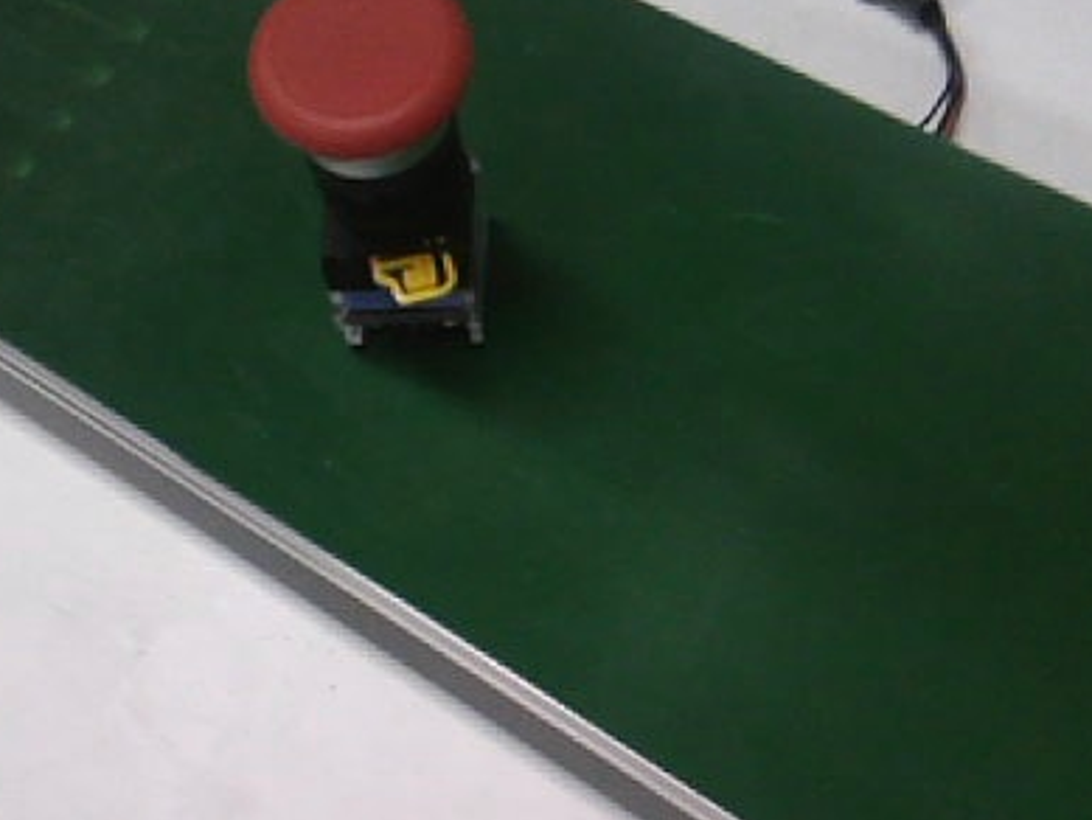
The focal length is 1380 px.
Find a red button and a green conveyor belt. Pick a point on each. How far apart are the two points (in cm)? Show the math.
Red button: at (360, 49), depth ≈ 21.5 cm
Green conveyor belt: at (910, 498), depth ≈ 26.8 cm
Difference in the image plane ≈ 12.3 cm
Depth difference = 26.8 - 21.5 = 5.3 cm
Distance = √(difference in the image plane² + depth difference²) = √(12.3² + 5.3²) = 13.4 cm
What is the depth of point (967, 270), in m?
0.282
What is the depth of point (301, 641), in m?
0.346
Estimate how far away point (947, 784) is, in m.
0.250
